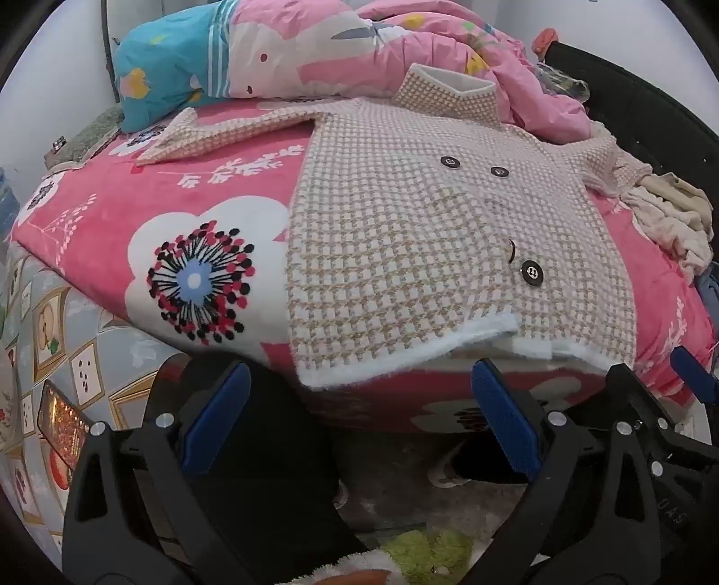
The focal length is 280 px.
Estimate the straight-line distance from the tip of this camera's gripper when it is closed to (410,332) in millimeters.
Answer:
65

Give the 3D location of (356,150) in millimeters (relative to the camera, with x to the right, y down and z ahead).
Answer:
(-6, -174, 325)

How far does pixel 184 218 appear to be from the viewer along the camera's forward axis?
0.788ft

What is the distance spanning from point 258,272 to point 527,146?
0.566 m

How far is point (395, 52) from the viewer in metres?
0.433

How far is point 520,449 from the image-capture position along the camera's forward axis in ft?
0.214

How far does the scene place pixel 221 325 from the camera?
212 mm

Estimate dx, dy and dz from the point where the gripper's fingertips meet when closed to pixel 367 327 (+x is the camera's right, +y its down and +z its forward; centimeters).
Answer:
(0.5, -0.7, 5.8)

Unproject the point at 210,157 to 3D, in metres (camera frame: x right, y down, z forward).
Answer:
(-0.219, -0.188, 0.329)

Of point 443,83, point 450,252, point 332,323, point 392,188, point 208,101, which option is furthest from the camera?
point 208,101

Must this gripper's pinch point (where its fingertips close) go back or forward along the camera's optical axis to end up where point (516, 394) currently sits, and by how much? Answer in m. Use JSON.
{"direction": "back", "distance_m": 0.049}

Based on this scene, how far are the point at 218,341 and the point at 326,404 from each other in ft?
0.404

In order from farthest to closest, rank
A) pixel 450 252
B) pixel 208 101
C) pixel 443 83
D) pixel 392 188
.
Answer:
pixel 208 101 → pixel 443 83 → pixel 392 188 → pixel 450 252

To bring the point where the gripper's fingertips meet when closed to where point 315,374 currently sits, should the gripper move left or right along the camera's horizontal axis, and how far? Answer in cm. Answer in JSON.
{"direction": "left", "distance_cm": 3.0}

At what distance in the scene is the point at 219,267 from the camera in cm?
21.1

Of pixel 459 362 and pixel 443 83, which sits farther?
pixel 443 83

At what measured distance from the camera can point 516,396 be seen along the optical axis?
8.0 centimetres

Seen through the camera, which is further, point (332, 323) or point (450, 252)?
point (450, 252)

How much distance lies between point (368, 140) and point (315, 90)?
1.111ft

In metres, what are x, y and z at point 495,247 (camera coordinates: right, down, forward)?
(0.115, -0.033, 0.216)

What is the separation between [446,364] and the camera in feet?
0.667

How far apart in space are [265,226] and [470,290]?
0.179 meters

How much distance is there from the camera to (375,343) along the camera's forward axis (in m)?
0.184

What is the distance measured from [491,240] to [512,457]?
190 mm

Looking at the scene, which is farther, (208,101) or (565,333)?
(208,101)

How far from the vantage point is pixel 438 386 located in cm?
21.4

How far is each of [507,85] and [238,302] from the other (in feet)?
2.313
